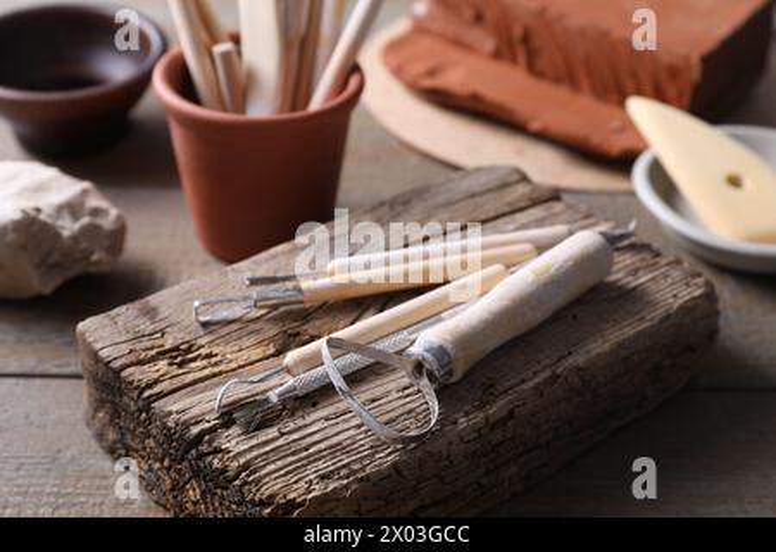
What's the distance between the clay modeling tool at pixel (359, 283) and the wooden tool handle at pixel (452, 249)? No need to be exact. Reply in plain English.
Approximately 4 cm.
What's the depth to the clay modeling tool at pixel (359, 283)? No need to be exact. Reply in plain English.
Its depth is about 72 cm.
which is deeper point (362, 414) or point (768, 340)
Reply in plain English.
The more distant is point (768, 340).
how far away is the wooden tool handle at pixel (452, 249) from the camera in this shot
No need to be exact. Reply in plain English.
The wooden tool handle at pixel (452, 249) sits about 74 cm away.
